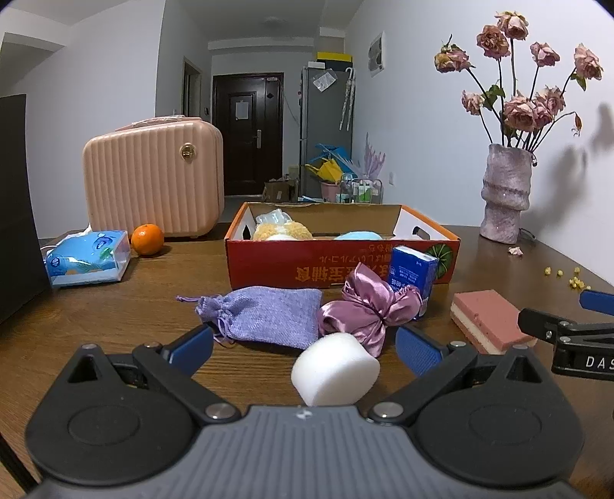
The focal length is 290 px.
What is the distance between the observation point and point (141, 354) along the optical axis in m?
0.083

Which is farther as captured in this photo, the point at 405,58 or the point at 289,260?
the point at 405,58

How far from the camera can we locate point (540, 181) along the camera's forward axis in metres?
0.626

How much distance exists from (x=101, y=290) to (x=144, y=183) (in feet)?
0.777

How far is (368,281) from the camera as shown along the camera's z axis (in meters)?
0.268

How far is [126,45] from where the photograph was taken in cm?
184.3

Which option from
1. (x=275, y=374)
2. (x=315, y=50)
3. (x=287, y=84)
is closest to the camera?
(x=275, y=374)

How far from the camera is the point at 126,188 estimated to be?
0.482 m

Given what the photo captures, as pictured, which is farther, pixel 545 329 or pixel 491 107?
pixel 491 107

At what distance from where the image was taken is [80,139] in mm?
2137

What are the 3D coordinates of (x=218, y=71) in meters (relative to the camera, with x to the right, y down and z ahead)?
(-1.445, -3.087, 3.897)

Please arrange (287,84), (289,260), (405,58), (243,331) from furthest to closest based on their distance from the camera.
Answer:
(287,84) > (405,58) > (289,260) > (243,331)

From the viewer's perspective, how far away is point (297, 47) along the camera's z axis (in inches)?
147.22

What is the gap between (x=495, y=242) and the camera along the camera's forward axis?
0.605m

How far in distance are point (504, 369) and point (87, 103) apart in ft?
11.276

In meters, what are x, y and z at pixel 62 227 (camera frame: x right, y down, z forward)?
(-2.855, -0.342, 2.460)

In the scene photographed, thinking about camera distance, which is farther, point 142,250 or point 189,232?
point 189,232

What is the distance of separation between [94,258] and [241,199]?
4329mm

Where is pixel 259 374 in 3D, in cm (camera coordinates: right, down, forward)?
(-4.1, 10.4, 23.8)

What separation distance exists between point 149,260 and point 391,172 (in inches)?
71.14

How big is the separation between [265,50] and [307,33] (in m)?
0.772

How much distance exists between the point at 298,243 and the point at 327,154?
2597 millimetres

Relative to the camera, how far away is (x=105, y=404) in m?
0.051
